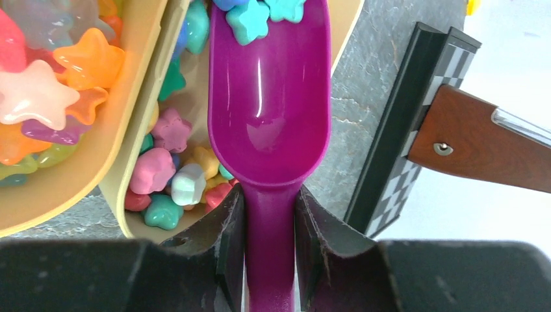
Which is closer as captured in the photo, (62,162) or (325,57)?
(62,162)

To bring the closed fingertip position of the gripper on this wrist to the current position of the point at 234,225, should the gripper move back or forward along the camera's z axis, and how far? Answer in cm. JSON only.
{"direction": "back", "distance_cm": 5.9}

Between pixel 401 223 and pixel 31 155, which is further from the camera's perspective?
pixel 401 223

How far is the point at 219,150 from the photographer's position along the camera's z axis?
0.129 m

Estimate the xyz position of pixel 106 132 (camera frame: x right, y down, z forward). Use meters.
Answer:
(-0.060, -0.009, 0.100)

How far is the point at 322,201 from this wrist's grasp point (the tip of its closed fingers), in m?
0.211

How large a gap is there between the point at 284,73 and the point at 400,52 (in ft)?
0.761

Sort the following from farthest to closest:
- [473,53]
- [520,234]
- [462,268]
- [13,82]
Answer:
[520,234]
[473,53]
[13,82]
[462,268]

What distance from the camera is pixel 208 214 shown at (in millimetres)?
99

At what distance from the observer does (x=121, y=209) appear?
0.110 m

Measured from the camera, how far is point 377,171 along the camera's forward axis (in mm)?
382

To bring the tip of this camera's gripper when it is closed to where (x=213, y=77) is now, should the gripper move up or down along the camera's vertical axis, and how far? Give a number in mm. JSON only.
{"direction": "up", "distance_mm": 54}

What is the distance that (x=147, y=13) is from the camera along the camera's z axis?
0.093 m

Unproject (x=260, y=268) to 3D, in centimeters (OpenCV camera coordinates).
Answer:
(-0.6, 4.8, 12.1)

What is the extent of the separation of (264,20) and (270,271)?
0.381ft

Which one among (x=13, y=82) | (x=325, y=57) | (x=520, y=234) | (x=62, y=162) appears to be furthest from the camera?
(x=520, y=234)

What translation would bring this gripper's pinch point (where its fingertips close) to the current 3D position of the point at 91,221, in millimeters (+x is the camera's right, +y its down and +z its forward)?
(-98, 18, 2)

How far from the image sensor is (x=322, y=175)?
31.7 centimetres

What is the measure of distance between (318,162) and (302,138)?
1.7 centimetres

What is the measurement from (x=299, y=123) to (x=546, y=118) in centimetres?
60.0

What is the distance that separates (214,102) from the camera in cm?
13.7

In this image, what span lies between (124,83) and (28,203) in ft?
0.172

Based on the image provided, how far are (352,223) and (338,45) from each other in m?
0.315

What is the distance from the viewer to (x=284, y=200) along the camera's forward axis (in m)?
0.124

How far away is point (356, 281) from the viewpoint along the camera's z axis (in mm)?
45

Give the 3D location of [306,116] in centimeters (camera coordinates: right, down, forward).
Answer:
(1.7, -2.1, 14.5)

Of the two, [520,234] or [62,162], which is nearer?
[62,162]
